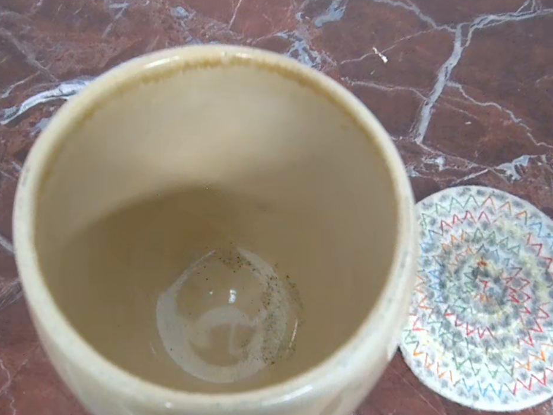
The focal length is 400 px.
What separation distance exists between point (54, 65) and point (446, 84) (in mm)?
239

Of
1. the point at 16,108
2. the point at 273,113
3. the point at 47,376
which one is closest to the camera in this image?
the point at 273,113

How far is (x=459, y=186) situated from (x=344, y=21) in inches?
4.72

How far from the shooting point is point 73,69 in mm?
245

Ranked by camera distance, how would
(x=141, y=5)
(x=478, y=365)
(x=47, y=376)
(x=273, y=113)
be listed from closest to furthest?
1. (x=273, y=113)
2. (x=47, y=376)
3. (x=478, y=365)
4. (x=141, y=5)

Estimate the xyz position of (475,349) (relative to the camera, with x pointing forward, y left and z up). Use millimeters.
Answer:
(207, -96, -67)

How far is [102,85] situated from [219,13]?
19.1 centimetres

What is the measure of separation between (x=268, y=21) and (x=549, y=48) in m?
0.169

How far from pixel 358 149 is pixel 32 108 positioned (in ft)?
0.709

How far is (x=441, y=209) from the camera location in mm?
230

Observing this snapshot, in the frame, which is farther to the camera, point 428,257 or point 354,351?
point 428,257

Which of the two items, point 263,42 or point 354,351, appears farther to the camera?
point 263,42

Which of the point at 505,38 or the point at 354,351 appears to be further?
the point at 505,38

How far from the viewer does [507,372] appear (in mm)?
205

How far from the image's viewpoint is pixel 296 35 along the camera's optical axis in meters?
0.268

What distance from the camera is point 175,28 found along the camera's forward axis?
0.261 meters

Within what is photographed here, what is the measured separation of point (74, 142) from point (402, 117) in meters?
0.204

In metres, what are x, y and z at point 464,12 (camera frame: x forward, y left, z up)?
(0.285, -0.113, 0.110)

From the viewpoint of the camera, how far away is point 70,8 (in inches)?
10.21

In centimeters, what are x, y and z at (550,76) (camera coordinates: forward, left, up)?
(27.4, -15.9, 7.0)

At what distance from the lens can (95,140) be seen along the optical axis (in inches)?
3.93

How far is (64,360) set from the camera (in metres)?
0.069

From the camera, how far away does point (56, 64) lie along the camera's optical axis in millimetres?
244
